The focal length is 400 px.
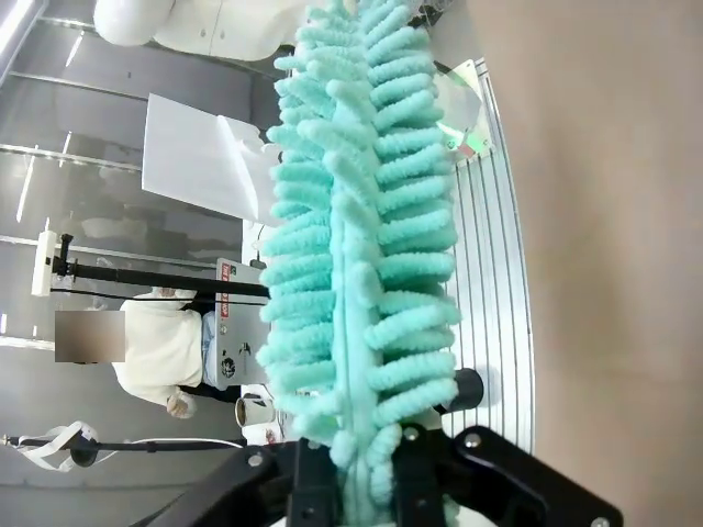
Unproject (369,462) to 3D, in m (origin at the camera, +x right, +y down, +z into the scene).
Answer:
(0.005, 0.053, 0.102)

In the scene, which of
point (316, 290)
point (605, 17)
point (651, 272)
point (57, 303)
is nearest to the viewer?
point (316, 290)

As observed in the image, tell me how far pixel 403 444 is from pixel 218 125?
1155 mm

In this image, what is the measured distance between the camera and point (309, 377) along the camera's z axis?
0.383 ft

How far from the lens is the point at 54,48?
6.579 feet

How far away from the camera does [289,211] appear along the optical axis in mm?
141

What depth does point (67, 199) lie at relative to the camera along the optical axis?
82.92 inches

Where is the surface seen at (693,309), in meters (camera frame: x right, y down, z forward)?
(0.370, 0.040, 0.312)

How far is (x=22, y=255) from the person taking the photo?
6.051ft

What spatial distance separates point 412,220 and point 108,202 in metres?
2.760

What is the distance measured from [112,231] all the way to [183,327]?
3.743 feet

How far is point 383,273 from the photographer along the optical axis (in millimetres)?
123

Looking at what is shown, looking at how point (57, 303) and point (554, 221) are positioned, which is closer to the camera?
point (554, 221)

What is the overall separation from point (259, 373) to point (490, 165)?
32.01 inches

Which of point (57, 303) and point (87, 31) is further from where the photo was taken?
point (87, 31)

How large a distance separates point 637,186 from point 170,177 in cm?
77.4

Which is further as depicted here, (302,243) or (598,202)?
(598,202)

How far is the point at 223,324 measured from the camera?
100.6 cm

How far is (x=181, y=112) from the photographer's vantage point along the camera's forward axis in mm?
999

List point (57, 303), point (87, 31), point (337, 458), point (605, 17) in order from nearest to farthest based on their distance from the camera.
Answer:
point (337, 458) < point (605, 17) < point (57, 303) < point (87, 31)

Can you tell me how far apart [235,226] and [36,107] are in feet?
5.960

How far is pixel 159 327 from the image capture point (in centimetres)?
161.4

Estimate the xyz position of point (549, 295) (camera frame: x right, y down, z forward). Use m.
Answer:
(0.256, 0.031, 0.469)
